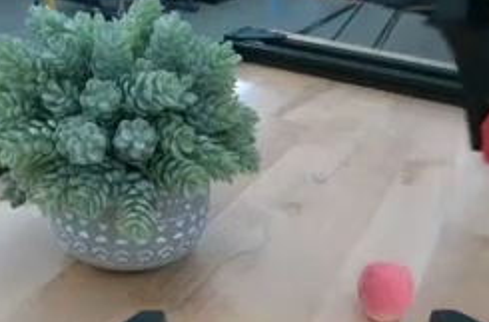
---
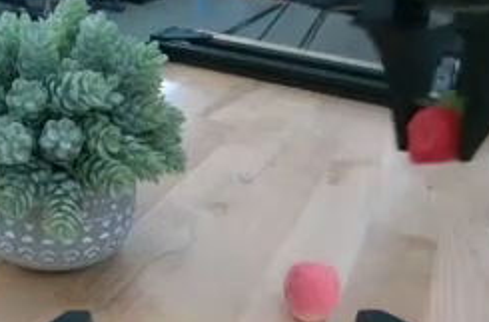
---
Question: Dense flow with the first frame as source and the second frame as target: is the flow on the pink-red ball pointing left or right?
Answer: Left

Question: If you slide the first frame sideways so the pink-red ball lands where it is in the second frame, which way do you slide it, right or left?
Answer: Left

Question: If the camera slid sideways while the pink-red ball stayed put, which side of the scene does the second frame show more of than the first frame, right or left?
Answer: Right

